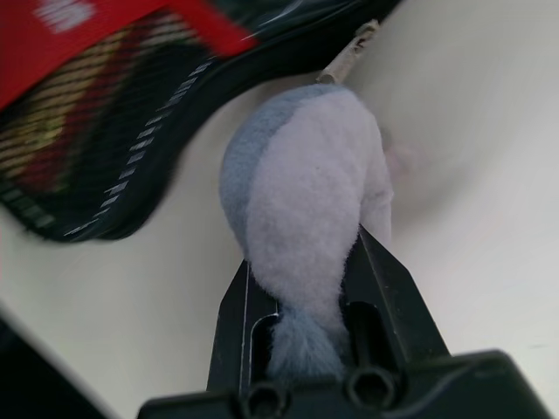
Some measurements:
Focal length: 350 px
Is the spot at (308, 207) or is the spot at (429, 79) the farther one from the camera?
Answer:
The spot at (429, 79).
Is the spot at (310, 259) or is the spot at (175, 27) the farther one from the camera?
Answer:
The spot at (175, 27).
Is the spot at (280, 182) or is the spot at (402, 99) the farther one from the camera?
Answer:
The spot at (402, 99).
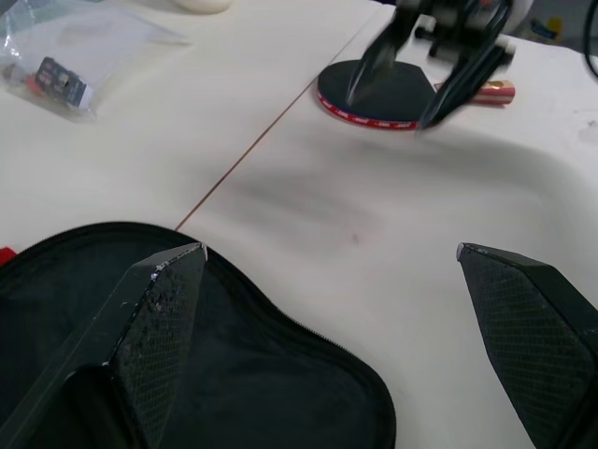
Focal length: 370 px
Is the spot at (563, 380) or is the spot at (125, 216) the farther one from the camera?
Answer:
The spot at (125, 216).
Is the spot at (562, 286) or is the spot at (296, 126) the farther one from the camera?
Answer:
The spot at (296, 126).
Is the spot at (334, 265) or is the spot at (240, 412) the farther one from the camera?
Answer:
The spot at (334, 265).
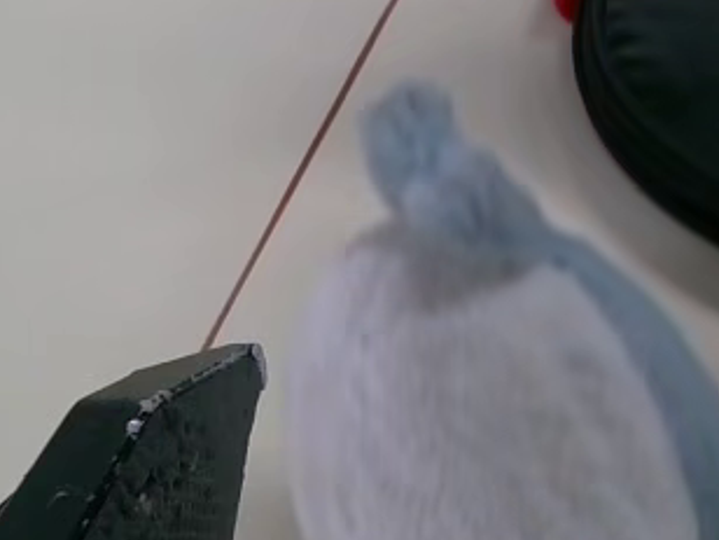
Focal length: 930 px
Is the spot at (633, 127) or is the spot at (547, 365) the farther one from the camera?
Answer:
The spot at (633, 127).
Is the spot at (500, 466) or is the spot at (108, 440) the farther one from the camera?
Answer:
The spot at (500, 466).
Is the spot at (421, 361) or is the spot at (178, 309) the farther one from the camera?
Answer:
The spot at (178, 309).
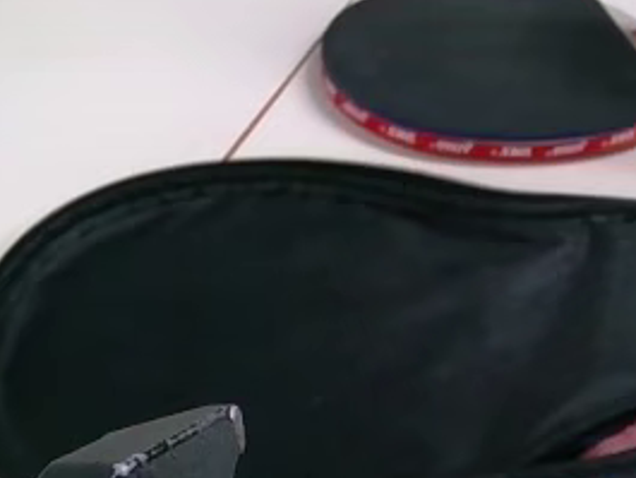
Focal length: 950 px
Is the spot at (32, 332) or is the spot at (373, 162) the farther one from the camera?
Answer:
The spot at (373, 162).
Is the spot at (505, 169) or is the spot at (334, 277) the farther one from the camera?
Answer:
The spot at (505, 169).
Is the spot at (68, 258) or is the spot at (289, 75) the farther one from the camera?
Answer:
The spot at (289, 75).
